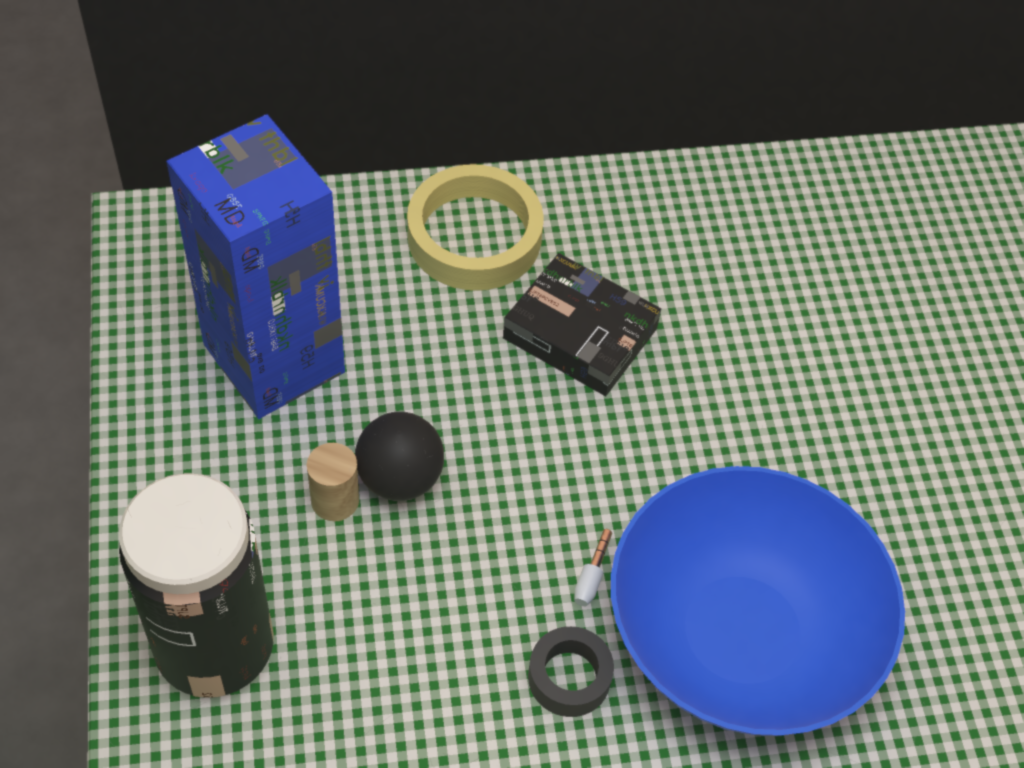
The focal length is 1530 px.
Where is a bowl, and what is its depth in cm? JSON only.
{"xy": [757, 601], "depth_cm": 95.2}
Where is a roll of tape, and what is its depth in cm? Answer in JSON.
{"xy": [479, 187], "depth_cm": 111.9}
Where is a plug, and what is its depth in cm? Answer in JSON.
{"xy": [592, 572], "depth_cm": 94.7}
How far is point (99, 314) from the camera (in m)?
1.052
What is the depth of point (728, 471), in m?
0.945
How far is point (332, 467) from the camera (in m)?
0.942
